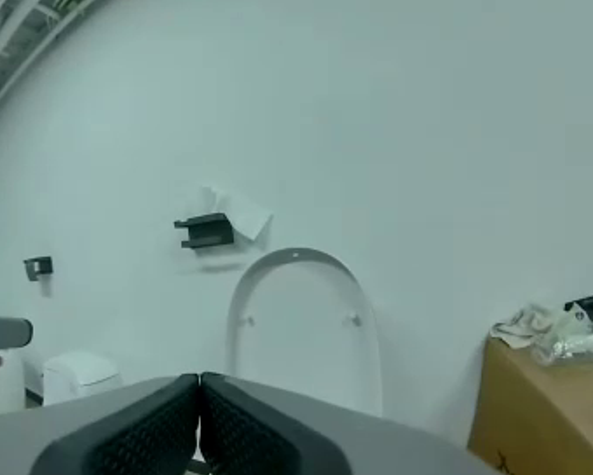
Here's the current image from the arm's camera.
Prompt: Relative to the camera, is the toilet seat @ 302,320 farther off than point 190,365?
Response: no

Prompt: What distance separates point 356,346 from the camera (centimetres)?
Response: 59 cm

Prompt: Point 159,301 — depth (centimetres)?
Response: 91 cm

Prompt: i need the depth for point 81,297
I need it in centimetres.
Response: 99 cm

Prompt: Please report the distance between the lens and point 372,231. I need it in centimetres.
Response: 78 cm

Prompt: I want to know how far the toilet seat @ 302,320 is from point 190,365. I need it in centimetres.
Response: 55 cm

